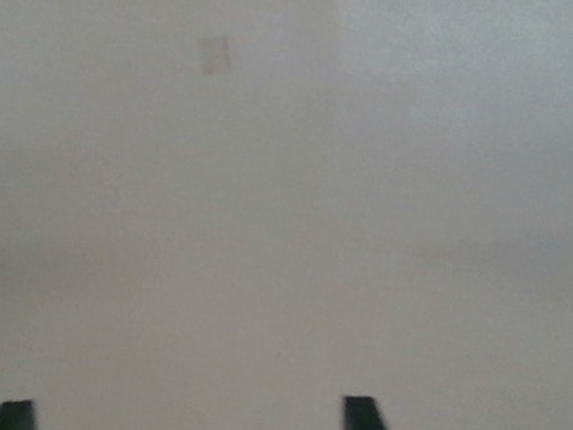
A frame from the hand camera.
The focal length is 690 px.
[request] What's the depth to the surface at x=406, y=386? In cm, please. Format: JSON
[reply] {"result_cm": 63.4}
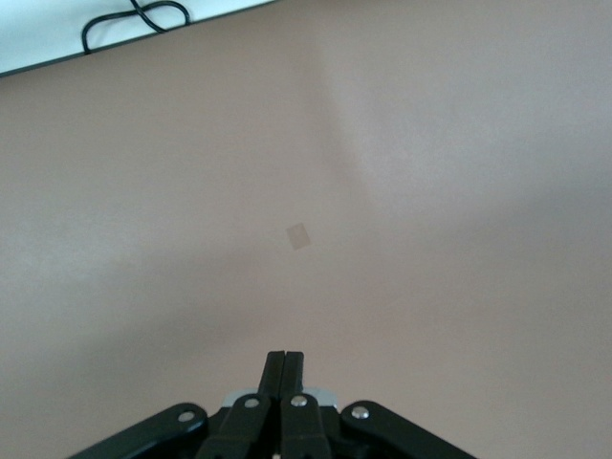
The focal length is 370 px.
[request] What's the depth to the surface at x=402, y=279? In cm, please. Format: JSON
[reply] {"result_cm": 49.1}
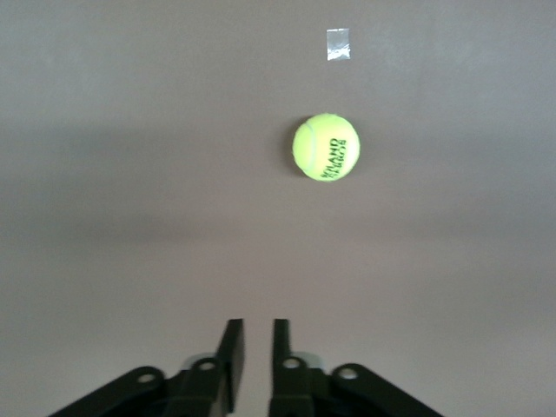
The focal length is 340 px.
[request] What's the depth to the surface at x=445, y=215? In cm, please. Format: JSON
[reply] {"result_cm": 42.2}
